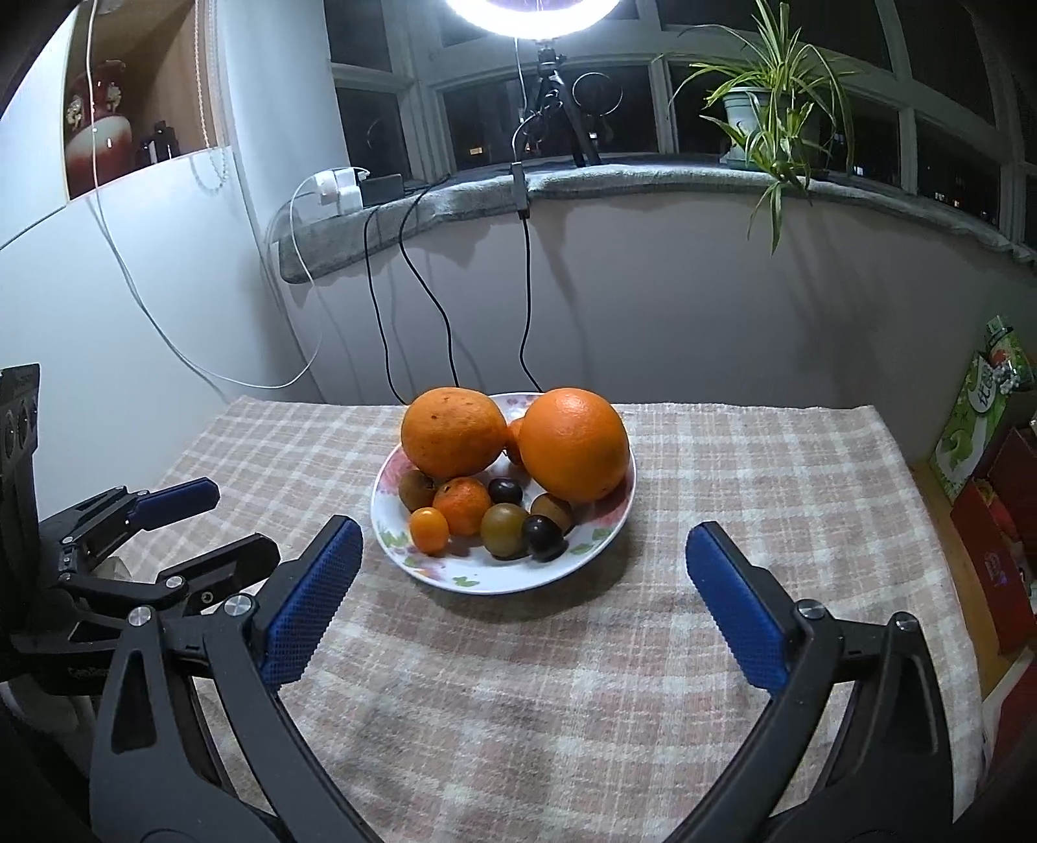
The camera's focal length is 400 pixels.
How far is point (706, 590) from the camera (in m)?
0.093
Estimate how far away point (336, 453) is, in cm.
35.2
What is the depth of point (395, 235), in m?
0.469
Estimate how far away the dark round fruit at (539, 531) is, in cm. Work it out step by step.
Actual span ≈ 2.6 cm
Edges: (529, 515), (555, 555)
Span in the image = √((555 - 529)² + (555 - 515)²) = 48 px
Distance from the camera = focal length × actual span / span in the image = 400 × 2.6 / 48 = 21.7 cm
